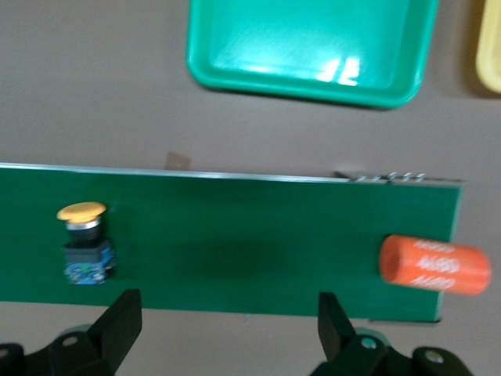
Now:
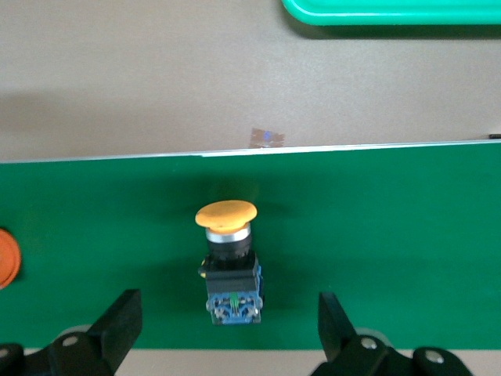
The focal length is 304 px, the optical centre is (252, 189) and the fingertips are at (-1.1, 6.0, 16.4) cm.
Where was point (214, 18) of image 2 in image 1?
[143, 69]
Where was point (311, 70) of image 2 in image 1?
[211, 115]
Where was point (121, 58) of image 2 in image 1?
[71, 90]
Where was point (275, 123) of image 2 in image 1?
[184, 149]
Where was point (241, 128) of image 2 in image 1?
[159, 150]
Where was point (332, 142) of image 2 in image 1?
[223, 167]
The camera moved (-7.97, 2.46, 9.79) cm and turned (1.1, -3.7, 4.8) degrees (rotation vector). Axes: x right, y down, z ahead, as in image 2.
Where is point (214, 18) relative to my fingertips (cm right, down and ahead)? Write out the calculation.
Same point in image 1: (143, 69)
Lens distortion: small
Corrected for the turn = (143, 69) rotated by (-1.1, 3.7, -4.8) degrees = (156, 87)
Disparity in y = 87 - 18 = 69 px
Pixels from centre = 87 - 189 = -102 px
Depth = (focal length * move down - pixels from centre * move ahead) / disparity = (304 * 2.46 - (-102) * 9.79) / 69 = (747.84 - (-998.58)) / 69 = 1746.42 / 69 = 25.3 cm
Right of the camera = (x - centre x) * depth / focal length = (214 - 252) * 25.3 / 304 = -3.2 cm
Down from the camera = (y - centre y) * depth / focal length = (18 - 189) * 25.3 / 304 = -14.2 cm
Offset = (right, down, depth) - fingertips = (-3.2, -14.2, 25.3) - (-1.1, 6.0, 16.4) = (-2.1, -20.2, 8.9) cm
Would the fingertips close on that exact spot? no
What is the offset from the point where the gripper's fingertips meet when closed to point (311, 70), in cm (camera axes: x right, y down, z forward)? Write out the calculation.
Same point in image 1: (211, 115)
Lens distortion: small
Corrected for the turn = (211, 115) rotated by (-1.1, 3.7, -4.8) degrees = (225, 124)
Disparity in x = 225 - 311 = -86 px
Pixels from centre = 225 - 252 = -27 px
Depth = (focal length * move right - pixels from centre * move ahead) / disparity = (304 * (-7.97) - (-27) * 9.79) / (-86) = (-2422.88 - (-264.33)) / (-86) = -2158.55 / (-86) = 25.1 cm
Right of the camera = (x - centre x) * depth / focal length = (311 - 252) * 25.1 / 304 = 4.9 cm
Down from the camera = (y - centre y) * depth / focal length = (70 - 189) * 25.1 / 304 = -9.8 cm
Offset = (right, down, depth) - fingertips = (4.9, -9.8, 25.1) - (-1.1, 6.0, 16.4) = (6.0, -15.8, 8.7) cm
Would the fingertips close on that exact spot? no
